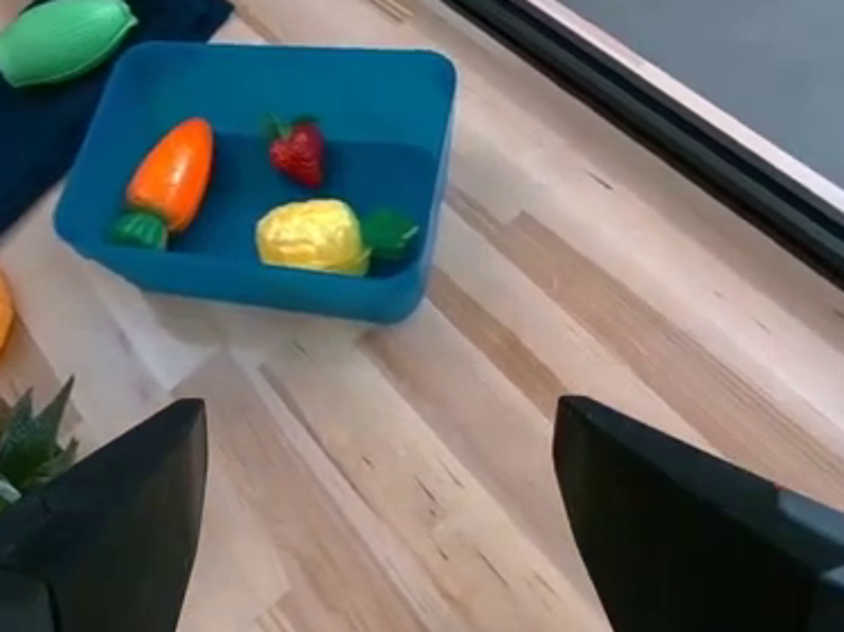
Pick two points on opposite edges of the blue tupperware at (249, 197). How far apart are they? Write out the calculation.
True span ≈ 13.5 cm
Edge pixels: (236, 302), (270, 46)
Apparent span = √((270 - 236)² + (302 - 46)²) = 258 px
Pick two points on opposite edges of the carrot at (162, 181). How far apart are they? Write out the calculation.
True span ≈ 3.7 cm
Edge pixels: (136, 171), (201, 196)
Apparent span = √((201 - 136)² + (196 - 171)²) = 70 px
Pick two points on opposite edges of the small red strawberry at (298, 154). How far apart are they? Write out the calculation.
True span ≈ 3.4 cm
Edge pixels: (298, 120), (298, 183)
Apparent span = 183 - 120 = 63 px
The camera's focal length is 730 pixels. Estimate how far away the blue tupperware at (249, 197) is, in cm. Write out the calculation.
Distance = focal length × true span / apparent span = 730 × 13.5 / 258 = 38.2 cm
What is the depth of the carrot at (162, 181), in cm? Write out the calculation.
Distance = focal length × true span / apparent span = 730 × 3.7 / 70 = 38.6 cm
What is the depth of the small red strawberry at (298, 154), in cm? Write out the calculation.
Distance = focal length × true span / apparent span = 730 × 3.4 / 63 = 39.4 cm
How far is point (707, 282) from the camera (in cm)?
35.0
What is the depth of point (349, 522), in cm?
33.7
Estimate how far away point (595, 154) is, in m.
0.39
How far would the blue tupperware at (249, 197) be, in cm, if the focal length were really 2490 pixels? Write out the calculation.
Distance = focal length × true span / apparent span = 2490 × 13.5 / 258 = 130.3 cm
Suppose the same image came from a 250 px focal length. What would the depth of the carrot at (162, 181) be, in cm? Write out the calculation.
Distance = focal length × true span / apparent span = 250 × 3.7 / 70 = 13.2 cm
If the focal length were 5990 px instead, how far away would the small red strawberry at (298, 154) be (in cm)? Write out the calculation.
Distance = focal length × true span / apparent span = 5990 × 3.4 / 63 = 323.3 cm
